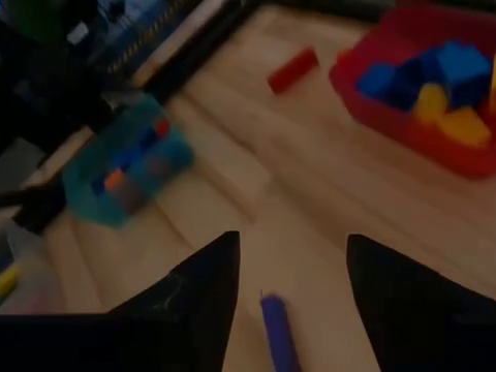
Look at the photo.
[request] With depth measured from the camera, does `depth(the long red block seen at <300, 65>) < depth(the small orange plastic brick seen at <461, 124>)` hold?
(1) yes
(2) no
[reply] (2)
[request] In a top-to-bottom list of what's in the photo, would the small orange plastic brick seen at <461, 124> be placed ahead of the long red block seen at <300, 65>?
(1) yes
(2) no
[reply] (2)
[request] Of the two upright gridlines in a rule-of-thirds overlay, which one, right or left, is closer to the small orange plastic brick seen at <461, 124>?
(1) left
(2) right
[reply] (2)
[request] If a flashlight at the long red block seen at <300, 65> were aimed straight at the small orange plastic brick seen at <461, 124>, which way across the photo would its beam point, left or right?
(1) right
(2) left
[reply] (1)
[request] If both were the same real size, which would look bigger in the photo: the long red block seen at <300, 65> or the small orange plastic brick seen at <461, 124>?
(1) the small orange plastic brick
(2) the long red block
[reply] (1)
